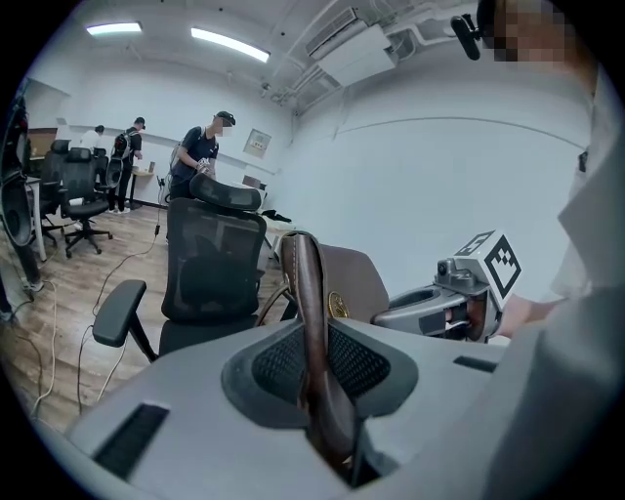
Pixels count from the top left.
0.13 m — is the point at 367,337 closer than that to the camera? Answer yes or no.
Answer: Yes.
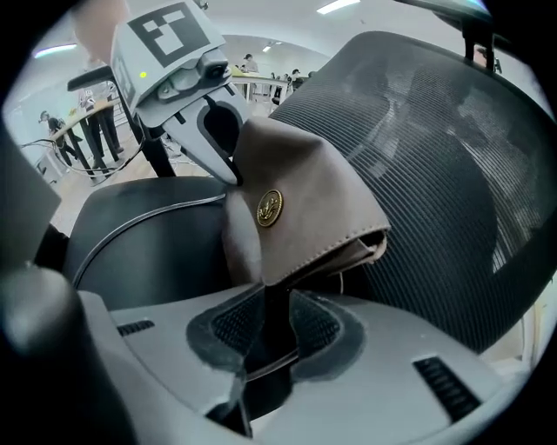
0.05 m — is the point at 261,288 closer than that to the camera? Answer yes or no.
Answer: No.
